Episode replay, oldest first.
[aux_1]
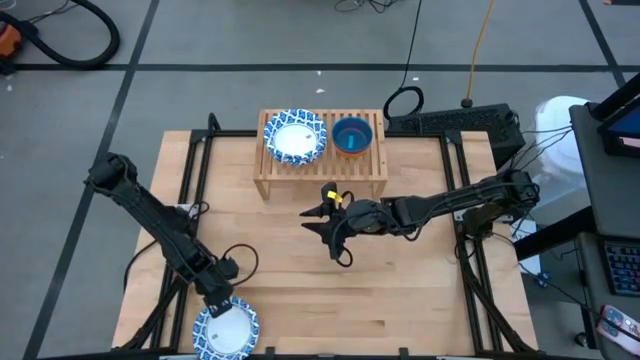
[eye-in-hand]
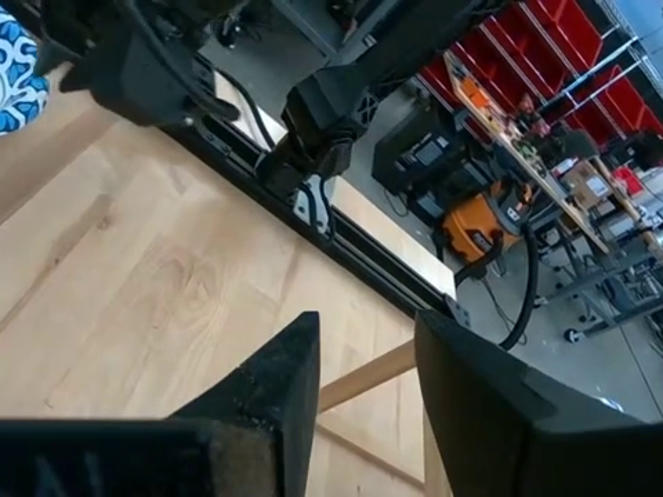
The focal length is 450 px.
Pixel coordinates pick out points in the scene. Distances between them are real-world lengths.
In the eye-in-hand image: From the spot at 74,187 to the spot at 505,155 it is 3.0 m.
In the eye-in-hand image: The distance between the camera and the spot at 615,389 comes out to 3.9 m.
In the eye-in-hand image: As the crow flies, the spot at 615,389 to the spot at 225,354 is 4.4 m.
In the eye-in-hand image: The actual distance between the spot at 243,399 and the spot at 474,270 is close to 2.9 m.
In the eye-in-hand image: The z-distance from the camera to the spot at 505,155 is 3.0 m.
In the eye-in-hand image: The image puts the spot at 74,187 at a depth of 0.4 m.
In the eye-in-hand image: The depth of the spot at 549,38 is 3.9 m.
